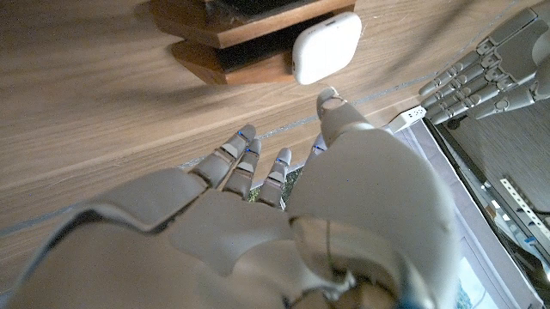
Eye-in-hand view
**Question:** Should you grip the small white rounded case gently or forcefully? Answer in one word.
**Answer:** Gently

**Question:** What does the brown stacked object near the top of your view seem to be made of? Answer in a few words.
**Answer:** Dark reddish-brown wood

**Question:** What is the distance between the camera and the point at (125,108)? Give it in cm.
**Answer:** 18.7

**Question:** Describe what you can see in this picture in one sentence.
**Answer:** A grey robotic hand reaches over a wood-grain surface toward a small white rounded case beside a brown wooden object, with another robotic hand visible at the right.

